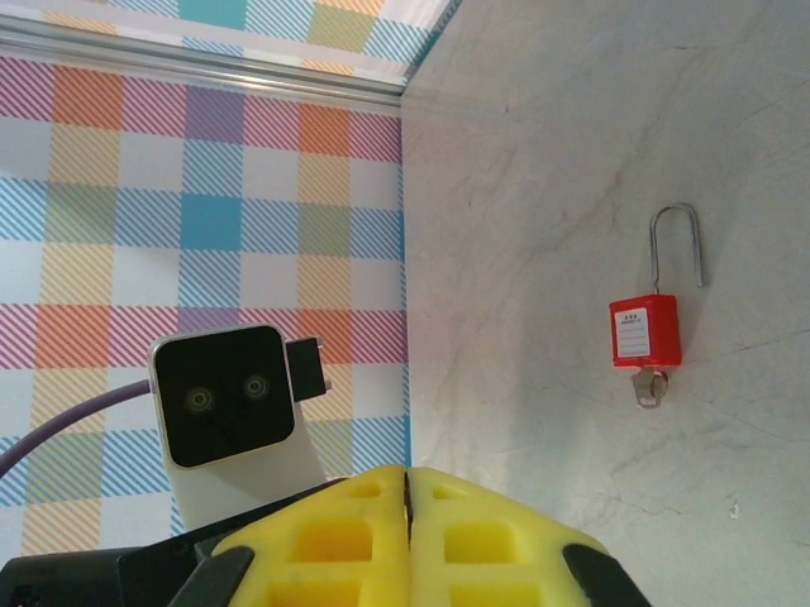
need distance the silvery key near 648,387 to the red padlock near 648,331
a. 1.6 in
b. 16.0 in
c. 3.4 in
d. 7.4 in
a
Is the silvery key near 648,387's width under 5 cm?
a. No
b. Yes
b
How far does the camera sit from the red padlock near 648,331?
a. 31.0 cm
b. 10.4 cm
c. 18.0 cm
a
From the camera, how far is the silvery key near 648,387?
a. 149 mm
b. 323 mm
b
